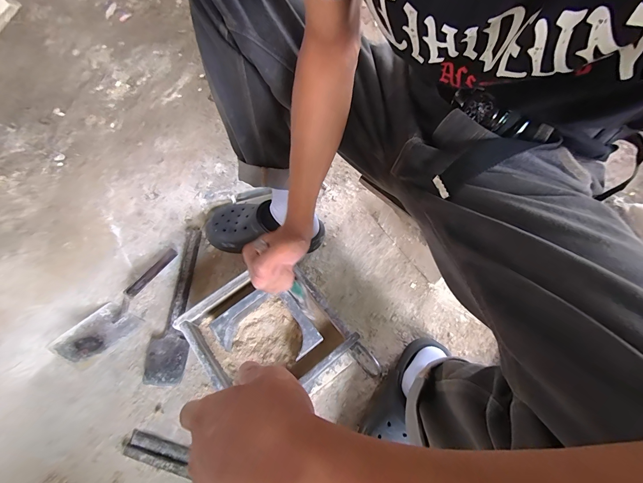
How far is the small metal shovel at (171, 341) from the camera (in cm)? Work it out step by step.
Endpoints: (190, 228), (163, 386)
Real size ≈ 35.9 cm
Apparent size = sqrt((190 - 163)^2 + (386 - 228)^2) = 160 px
Focal length ≈ 290 px
Depth = focal length * real size / apparent size = 290 * 35.9 / 160 = 65.1 cm
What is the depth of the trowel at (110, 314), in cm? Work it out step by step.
Endpoints: (53, 352), (177, 253)
Real size ≈ 33.9 cm
Apparent size = sqrt((177 - 53)^2 + (352 - 253)^2) = 159 px
Depth = focal length * real size / apparent size = 290 * 33.9 / 159 = 61.8 cm
